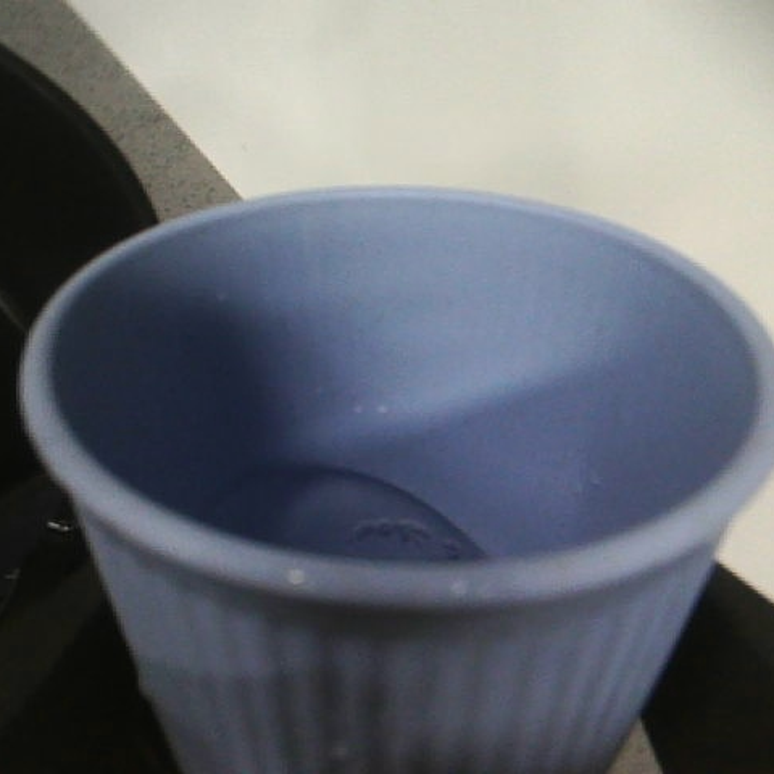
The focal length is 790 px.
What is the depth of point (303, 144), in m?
0.436
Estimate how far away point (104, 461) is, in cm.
9.2
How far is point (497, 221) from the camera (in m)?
0.116
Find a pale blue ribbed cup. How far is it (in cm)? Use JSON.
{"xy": [413, 421], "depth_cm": 13.6}
